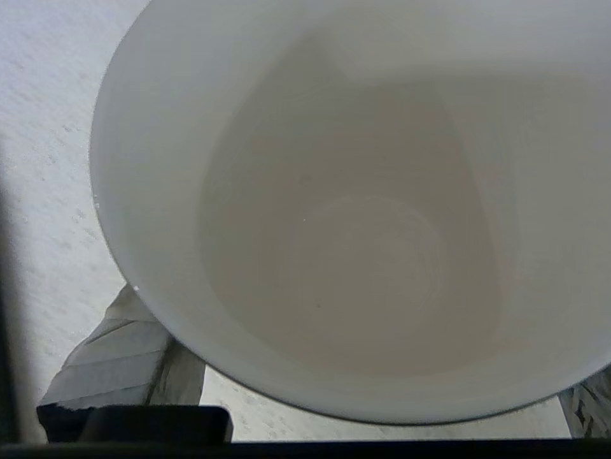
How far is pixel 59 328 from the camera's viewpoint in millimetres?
211

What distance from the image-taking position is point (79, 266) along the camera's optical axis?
0.221 m

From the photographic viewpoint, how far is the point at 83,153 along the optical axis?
241mm

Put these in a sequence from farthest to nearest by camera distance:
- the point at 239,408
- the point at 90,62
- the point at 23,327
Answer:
the point at 90,62 > the point at 23,327 > the point at 239,408

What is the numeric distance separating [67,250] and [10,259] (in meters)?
0.033

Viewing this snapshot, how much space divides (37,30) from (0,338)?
19.7cm

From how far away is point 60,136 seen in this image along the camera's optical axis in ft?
0.813

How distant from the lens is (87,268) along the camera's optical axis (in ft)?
0.722

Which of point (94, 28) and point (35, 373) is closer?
point (35, 373)

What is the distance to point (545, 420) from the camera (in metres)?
0.157

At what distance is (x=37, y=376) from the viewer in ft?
0.680

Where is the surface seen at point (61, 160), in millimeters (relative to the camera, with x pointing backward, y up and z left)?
(-242, 38, 136)

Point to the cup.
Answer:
(397,190)

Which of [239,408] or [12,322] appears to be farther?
[12,322]

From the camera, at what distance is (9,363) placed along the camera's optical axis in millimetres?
213

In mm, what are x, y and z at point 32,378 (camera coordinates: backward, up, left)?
(-208, -71, 131)

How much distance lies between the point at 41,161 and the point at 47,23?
10.7cm

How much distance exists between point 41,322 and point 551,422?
9.36 inches
